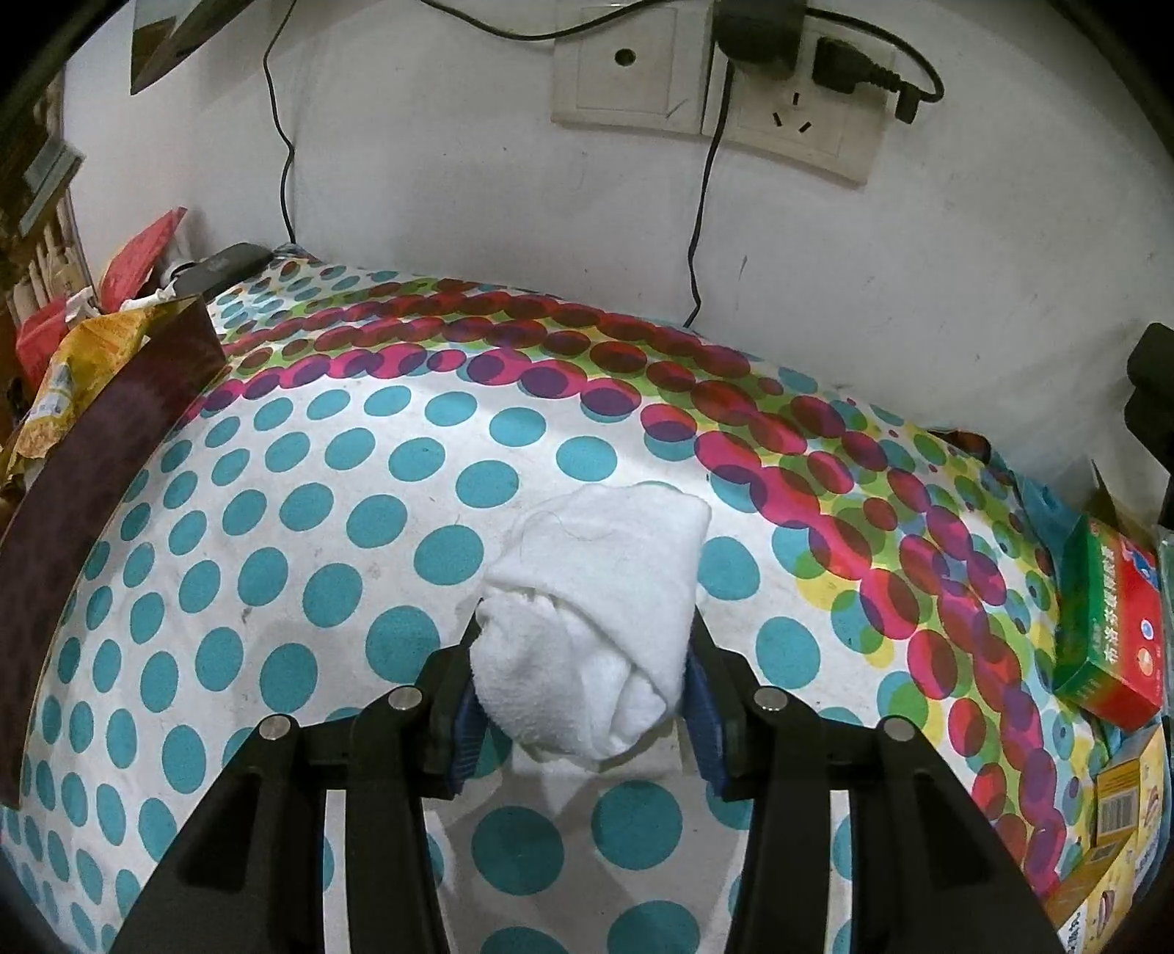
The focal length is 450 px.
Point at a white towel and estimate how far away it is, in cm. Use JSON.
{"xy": [585, 614], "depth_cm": 8.8}
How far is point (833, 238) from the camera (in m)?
0.18
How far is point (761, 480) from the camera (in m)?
0.18
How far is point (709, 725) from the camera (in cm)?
7.4
